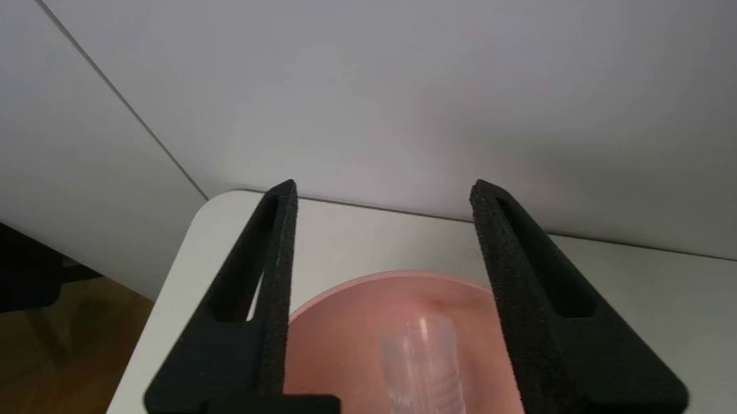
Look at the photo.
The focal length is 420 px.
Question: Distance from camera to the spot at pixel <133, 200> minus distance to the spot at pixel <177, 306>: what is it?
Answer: 10.4 cm.

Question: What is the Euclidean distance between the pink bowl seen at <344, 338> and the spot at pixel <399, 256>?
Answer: 7.7 cm.

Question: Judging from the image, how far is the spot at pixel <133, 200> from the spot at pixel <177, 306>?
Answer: 15.4 cm.

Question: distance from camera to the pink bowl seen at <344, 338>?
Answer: 19.7 cm.

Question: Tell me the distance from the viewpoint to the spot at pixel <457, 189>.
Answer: 23.7 cm.

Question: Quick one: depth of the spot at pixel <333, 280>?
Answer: 25.8 cm.

